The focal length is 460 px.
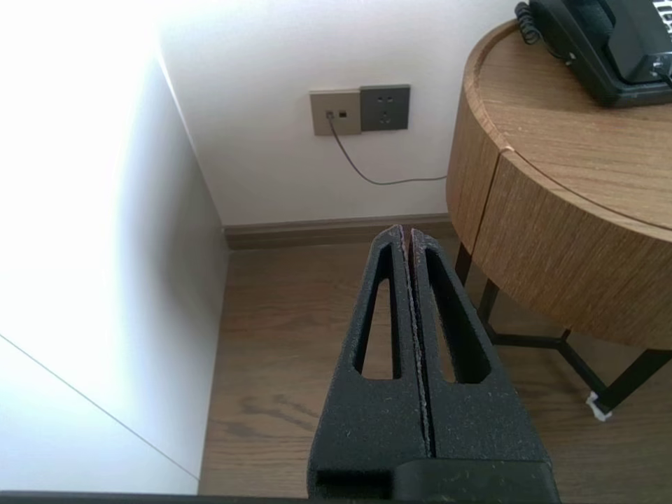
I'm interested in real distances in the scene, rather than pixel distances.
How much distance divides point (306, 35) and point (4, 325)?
54.6 cm

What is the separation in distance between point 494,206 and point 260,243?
69.5 cm

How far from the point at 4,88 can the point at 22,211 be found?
103 millimetres

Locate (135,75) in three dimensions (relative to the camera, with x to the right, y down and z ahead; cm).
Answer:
(-27.0, -23.9, 64.2)

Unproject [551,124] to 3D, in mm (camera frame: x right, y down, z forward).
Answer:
(204, -120, 416)

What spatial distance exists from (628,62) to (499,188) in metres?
0.16

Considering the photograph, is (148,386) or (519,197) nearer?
(519,197)

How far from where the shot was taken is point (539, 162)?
38.7cm

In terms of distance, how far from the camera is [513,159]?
0.38 metres

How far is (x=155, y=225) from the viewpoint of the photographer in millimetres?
674

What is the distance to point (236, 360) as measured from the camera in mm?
894

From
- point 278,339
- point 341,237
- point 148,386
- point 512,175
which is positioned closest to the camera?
point 512,175

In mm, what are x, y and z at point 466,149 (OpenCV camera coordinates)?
(132, -102, 450)

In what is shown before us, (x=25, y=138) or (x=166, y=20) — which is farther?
(x=166, y=20)

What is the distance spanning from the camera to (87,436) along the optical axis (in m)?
0.48

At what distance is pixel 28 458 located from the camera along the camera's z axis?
15.60 inches

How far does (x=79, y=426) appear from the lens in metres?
0.47

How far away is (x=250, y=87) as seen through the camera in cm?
76.3

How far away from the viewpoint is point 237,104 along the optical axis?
31.00 inches

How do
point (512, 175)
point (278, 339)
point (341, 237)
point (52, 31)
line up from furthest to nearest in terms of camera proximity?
point (341, 237) > point (278, 339) > point (52, 31) > point (512, 175)

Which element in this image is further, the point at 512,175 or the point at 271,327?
the point at 271,327

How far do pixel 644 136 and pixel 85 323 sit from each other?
58.0cm

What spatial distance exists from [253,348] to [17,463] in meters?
0.54
